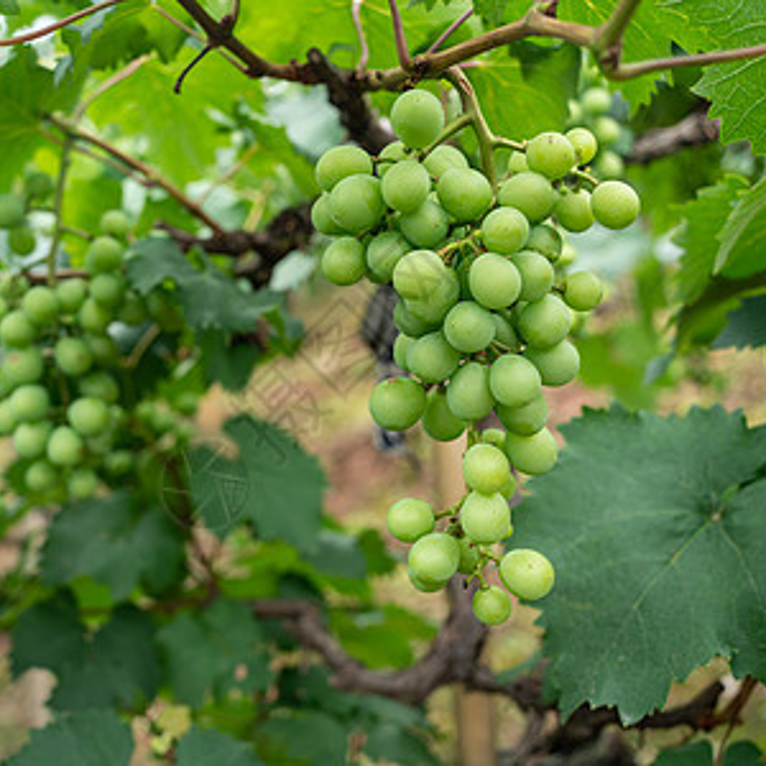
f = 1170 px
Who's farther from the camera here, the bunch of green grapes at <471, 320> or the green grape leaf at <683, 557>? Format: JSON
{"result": "green grape leaf"}
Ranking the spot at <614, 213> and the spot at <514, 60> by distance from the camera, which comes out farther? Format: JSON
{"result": "spot at <514, 60>"}
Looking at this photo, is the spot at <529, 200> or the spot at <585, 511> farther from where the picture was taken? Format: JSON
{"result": "spot at <585, 511>"}
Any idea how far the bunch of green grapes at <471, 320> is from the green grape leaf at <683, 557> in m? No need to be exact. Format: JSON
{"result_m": 0.17}
